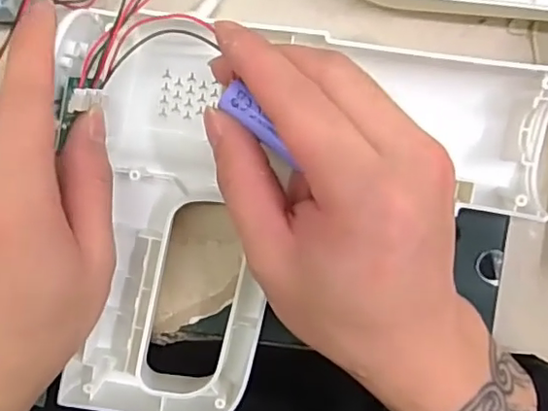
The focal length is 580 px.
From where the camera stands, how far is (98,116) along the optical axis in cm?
23.7

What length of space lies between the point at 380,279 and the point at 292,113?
6.0 centimetres

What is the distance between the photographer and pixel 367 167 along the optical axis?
179 millimetres

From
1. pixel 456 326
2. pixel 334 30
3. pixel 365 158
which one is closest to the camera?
pixel 365 158

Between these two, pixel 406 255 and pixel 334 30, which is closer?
pixel 406 255

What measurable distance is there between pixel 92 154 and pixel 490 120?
17.5 centimetres

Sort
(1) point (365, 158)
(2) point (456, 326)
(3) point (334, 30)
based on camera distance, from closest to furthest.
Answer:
1. (1) point (365, 158)
2. (2) point (456, 326)
3. (3) point (334, 30)

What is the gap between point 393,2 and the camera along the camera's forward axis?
266 mm

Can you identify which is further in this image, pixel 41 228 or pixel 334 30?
pixel 334 30

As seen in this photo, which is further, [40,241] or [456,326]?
[456,326]

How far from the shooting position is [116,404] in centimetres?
27.2

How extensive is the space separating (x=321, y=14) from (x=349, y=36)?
0.65 inches

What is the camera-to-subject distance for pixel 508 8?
0.256 meters

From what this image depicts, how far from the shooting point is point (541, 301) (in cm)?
27.6

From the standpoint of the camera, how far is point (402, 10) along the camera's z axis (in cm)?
26.7

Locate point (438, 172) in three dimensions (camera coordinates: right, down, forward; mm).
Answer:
(53, -11, 190)

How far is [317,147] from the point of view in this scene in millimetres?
183

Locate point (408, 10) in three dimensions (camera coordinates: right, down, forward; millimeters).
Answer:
(61, -89, 267)

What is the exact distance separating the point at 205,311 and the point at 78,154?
0.337 feet

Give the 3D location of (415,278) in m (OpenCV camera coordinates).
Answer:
(0.046, 0.024, 0.191)

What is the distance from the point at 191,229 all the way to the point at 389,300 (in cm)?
11.8

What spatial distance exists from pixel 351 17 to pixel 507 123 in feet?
0.278

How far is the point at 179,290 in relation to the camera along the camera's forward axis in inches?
11.03
